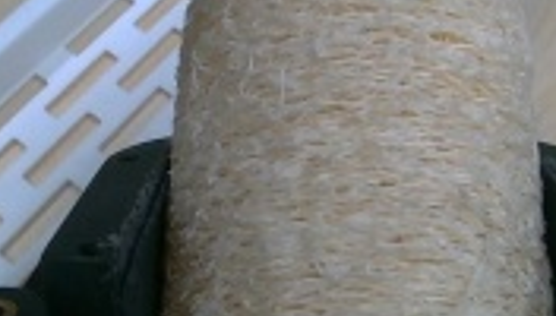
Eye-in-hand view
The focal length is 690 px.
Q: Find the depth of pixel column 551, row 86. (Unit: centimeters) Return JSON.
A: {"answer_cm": 17.4}
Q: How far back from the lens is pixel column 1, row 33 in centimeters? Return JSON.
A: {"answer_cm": 16.2}
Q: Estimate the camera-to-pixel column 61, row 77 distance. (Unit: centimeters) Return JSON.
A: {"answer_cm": 17.2}
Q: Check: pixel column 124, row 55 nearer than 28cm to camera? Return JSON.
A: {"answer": true}
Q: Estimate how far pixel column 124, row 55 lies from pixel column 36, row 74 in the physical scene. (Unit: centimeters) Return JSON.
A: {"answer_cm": 2.2}
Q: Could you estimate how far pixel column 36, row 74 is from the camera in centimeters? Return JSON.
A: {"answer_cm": 17.2}
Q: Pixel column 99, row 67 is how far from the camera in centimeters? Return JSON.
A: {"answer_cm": 17.3}
